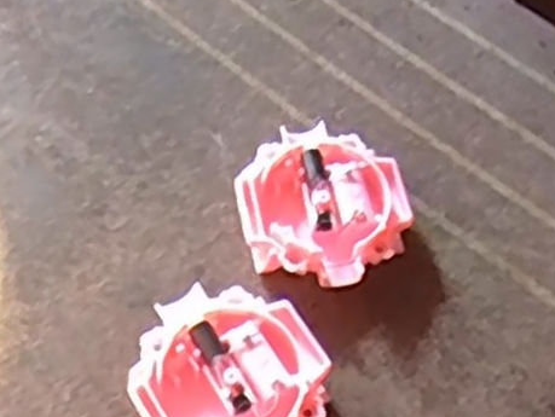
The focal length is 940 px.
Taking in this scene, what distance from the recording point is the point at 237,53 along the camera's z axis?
0.339 m

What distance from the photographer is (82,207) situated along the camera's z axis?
0.988ft

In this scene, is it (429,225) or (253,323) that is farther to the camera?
(429,225)

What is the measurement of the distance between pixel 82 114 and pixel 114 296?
2.77 inches

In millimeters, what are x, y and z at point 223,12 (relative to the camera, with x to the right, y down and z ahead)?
(-20, -73, 349)

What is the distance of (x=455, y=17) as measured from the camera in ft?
1.173

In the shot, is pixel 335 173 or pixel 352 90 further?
pixel 352 90

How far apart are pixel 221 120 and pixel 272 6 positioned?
0.188ft

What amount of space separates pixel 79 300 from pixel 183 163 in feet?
0.195

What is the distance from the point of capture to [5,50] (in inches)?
13.06

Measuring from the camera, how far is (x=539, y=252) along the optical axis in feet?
1.002

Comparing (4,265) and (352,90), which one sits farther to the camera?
(352,90)

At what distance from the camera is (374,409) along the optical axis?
275 mm

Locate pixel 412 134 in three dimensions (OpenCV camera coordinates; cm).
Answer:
(4.7, -2.6, 32.8)

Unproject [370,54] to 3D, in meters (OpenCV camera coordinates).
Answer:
(0.034, -0.057, 0.345)

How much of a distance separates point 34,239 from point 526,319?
154 millimetres

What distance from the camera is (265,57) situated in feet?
1.115

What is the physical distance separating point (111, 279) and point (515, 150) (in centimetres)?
14.5

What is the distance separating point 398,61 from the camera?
345 mm

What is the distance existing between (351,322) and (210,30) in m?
0.123

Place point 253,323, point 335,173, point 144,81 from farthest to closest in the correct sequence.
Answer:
point 144,81, point 335,173, point 253,323

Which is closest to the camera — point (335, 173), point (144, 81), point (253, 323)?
point (253, 323)

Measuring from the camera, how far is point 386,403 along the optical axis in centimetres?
27.6
